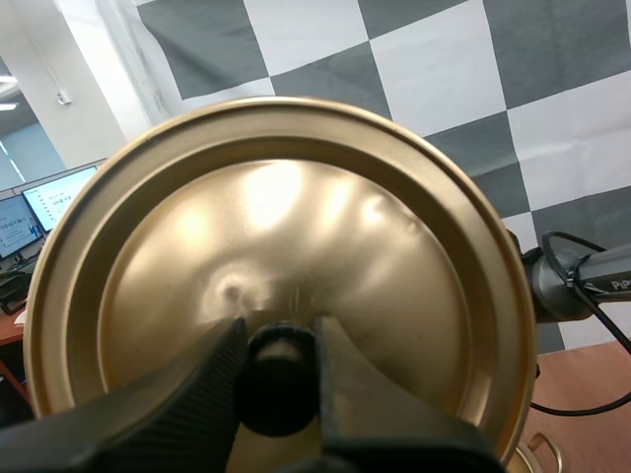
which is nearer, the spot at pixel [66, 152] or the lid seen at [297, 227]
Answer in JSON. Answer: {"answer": "lid seen at [297, 227]"}
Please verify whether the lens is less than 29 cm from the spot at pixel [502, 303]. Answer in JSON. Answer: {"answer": true}
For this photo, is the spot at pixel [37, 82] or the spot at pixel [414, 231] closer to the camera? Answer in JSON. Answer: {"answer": "spot at pixel [414, 231]"}
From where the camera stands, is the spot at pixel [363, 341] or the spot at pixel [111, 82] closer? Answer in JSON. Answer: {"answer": "spot at pixel [363, 341]"}
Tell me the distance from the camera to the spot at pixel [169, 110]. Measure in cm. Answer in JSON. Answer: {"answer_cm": 63.3}
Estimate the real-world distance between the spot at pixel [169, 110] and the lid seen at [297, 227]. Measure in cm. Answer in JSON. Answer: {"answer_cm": 58.6}
